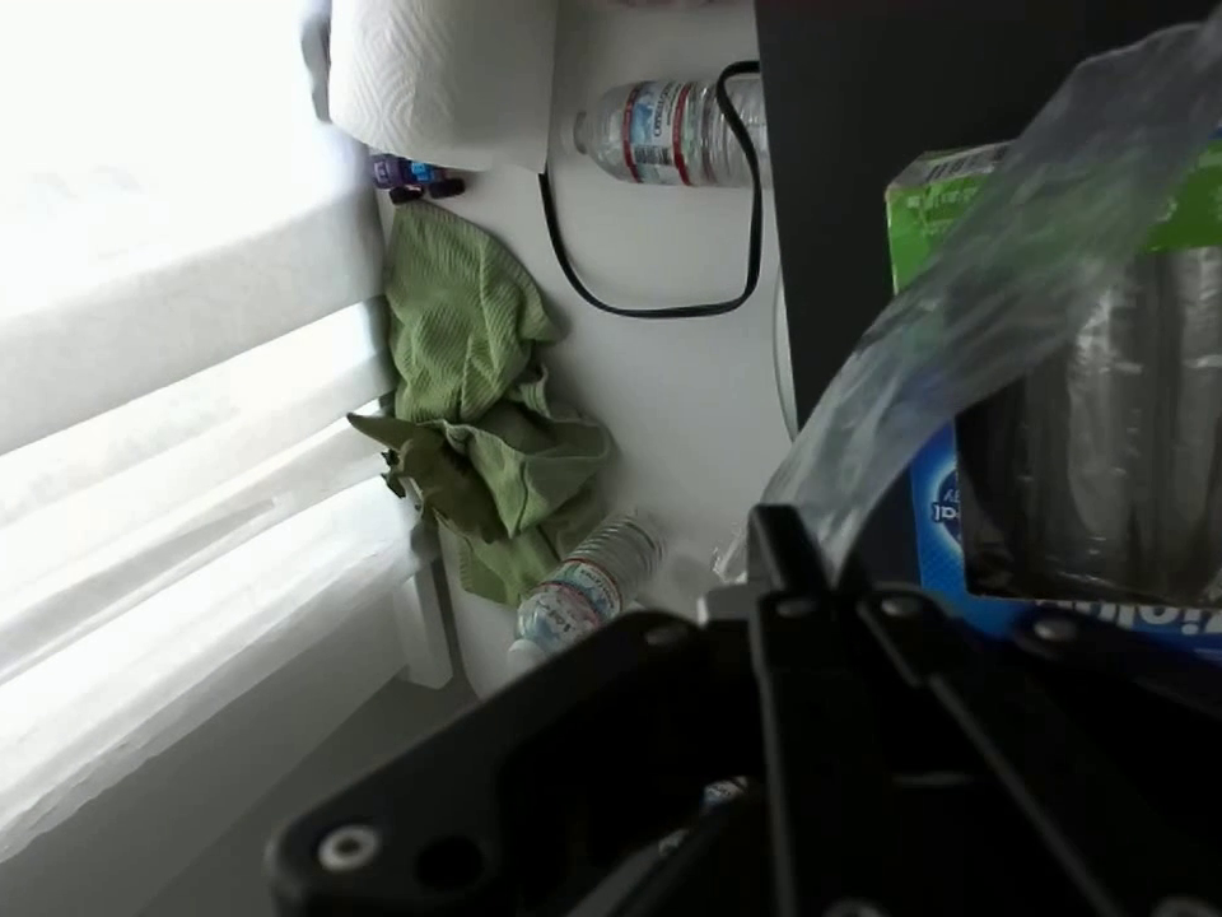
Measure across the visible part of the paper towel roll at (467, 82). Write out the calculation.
Physical span ≈ 14.6 cm
Edges: (330, 78), (550, 86)
Apparent span = √((550 - 330)² + (86 - 78)²) = 220 px
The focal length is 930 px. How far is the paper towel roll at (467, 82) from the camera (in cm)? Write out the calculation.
Depth = focal length × physical span / apparent span = 930 × 14.6 / 220 = 61.7 cm
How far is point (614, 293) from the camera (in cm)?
71.4
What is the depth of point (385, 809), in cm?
9.1
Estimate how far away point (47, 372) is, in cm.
57.5
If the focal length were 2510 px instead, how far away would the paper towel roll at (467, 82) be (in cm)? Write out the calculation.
Depth = focal length × physical span / apparent span = 2510 × 14.6 / 220 = 166.6 cm
